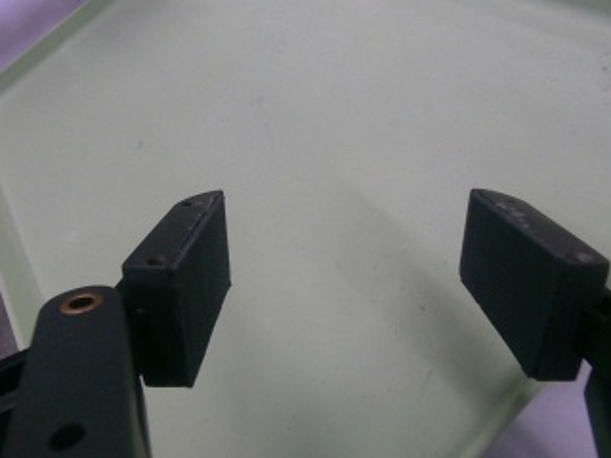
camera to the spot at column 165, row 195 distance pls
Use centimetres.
around 20.3 centimetres

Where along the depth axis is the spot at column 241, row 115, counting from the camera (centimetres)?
around 21.2 centimetres

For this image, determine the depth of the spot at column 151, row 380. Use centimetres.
around 7.8 centimetres

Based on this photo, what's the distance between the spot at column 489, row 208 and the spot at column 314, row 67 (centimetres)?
around 14.5 centimetres

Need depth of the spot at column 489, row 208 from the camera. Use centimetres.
around 9.3 centimetres

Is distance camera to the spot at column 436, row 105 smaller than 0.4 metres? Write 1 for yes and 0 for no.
1

